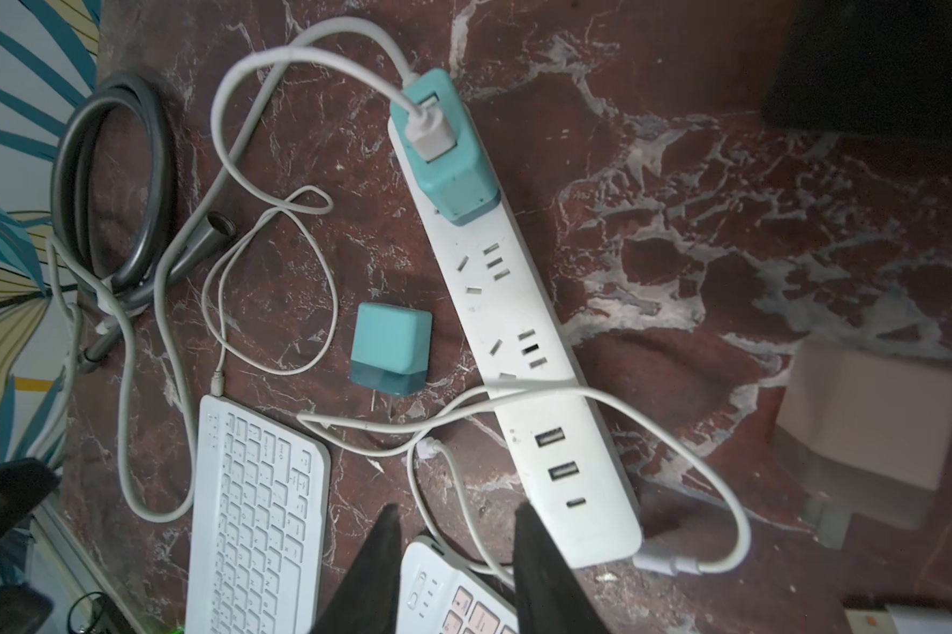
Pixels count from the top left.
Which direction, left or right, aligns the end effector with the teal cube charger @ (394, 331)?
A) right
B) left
B
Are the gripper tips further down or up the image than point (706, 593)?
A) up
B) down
A
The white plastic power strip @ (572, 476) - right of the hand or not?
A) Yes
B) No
A
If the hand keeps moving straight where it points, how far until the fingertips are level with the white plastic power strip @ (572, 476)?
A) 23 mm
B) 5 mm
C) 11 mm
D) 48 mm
D
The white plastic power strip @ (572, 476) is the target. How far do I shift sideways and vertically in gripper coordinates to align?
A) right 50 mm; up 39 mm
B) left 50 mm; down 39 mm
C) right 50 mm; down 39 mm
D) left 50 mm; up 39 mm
C
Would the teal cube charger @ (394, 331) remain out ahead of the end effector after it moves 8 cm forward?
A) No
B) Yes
B
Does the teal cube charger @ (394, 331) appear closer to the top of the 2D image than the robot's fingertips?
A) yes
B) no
A
